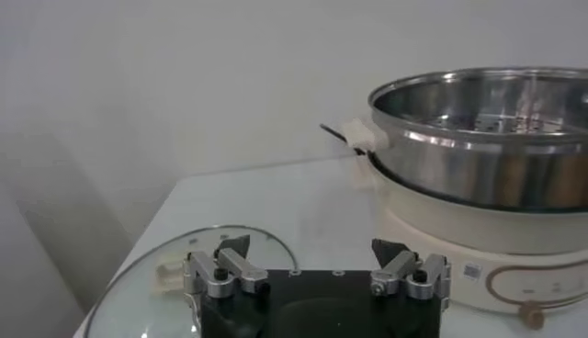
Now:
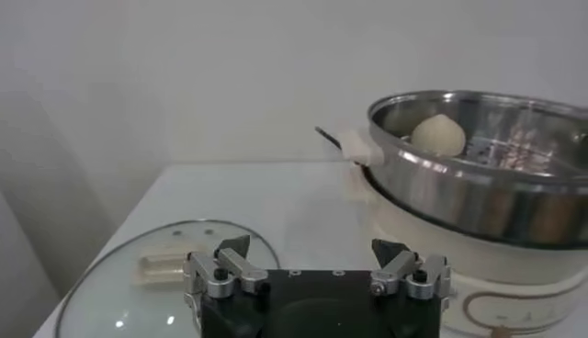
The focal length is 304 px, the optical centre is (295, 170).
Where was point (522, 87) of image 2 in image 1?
[525, 61]
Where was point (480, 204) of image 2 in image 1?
[493, 174]
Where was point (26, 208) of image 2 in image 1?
[46, 233]
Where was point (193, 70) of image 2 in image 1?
[193, 81]
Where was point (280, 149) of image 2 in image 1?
[287, 150]
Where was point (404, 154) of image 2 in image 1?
[410, 134]
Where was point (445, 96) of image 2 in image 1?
[445, 77]
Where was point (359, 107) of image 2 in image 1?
[361, 100]
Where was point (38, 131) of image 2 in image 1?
[51, 157]
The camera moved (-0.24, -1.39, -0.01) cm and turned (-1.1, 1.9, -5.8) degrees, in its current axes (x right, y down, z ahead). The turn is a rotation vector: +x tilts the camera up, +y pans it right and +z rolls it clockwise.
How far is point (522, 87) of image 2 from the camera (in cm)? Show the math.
Same point in image 1: (525, 61)
Lens distortion: small
With the camera's turn undone = (525, 61) rotated by (1.1, -1.9, 5.8) degrees = (521, 80)
Parallax in y = 80 - 87 = -7 px, too small to triangulate
Depth ~ 66.8 cm
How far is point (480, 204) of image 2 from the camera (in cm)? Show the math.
Same point in image 1: (493, 174)
Lens distortion: small
With the camera's turn undone = (493, 174) rotated by (1.1, -1.9, 5.8) degrees = (478, 187)
Parallax in y = 187 - 204 = -17 px
Pixels from centre = 187 - 170 = 17 px
Depth = (focal length * move down - pixels from centre * move ahead) / parallax = (304 * (-1.39) - 17 * (-0.01)) / (-17) = (-422.56 - (-0.17)) / (-17) = -422.39 / (-17) = 24.8 cm
